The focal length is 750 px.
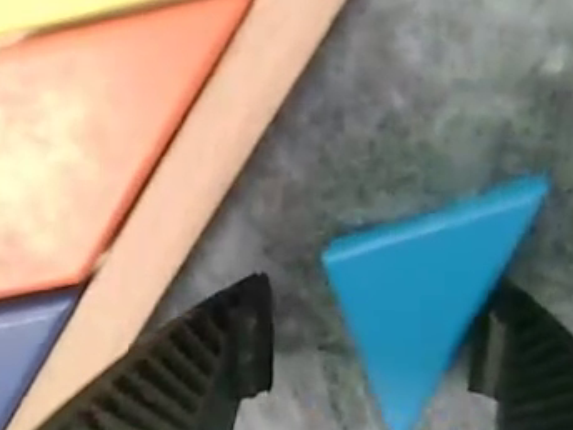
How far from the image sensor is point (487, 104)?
10.6 cm

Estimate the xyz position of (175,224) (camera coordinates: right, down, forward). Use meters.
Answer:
(-0.016, 0.001, 0.109)

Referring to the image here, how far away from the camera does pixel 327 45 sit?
0.348ft

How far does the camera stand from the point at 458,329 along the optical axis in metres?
0.11

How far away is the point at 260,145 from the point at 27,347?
4.7 cm

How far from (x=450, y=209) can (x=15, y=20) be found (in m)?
0.07

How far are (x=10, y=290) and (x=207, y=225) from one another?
30 millimetres

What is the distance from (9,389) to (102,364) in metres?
0.01

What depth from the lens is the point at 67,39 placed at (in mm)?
100

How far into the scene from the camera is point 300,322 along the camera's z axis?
0.403ft

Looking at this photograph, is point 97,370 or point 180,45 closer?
point 180,45

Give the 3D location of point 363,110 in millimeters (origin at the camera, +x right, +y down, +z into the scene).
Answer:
(11, -15, 109)

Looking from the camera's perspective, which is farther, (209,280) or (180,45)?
(209,280)

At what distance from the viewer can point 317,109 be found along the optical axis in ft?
0.36

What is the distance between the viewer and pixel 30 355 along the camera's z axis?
0.12 meters

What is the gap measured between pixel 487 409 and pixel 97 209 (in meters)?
0.07

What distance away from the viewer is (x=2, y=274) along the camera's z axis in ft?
0.37

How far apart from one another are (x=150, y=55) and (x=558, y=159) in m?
0.06

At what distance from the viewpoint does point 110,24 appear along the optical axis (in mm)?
99

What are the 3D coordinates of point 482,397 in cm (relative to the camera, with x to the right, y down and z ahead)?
(3.3, 3.0, 12.5)
